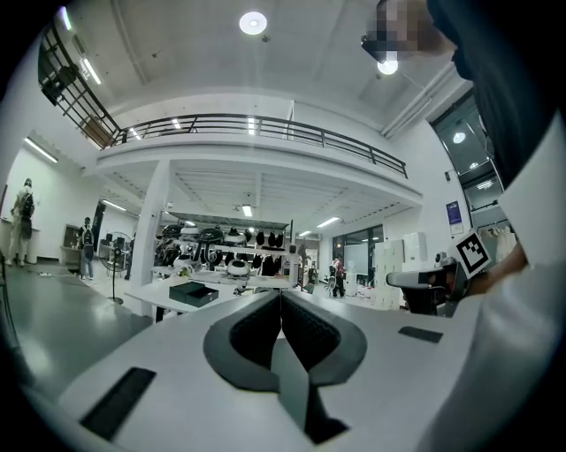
Prompt: Checking: how far is the surface at (312,214) from my camera right now? Use a full sentence.
Response: From the lens, the surface at (312,214) is about 4.38 m away.

Prompt: Which of the two, the surface at (266,114) or the box at (192,293), is further from the camera? Use a full sentence.
Response: In this photo, of the surface at (266,114) and the box at (192,293), the more distant one is the surface at (266,114).

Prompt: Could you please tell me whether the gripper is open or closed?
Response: It looks closed.

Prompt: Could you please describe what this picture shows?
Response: A fisheye view from a gripper shows a bright, high-ceilinged room with white tables, shelves of bags or similar dark items, a railed upper level, and a person with a blurred face at the upper right.

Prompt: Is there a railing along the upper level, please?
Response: Yes, there is.

Prompt: Determine whether the surface at (282,236) or the surface at (370,118) is closer to the camera. Use a full sentence.
Response: Between the surface at (282,236) and the surface at (370,118), the one more in the foreground is the surface at (282,236).

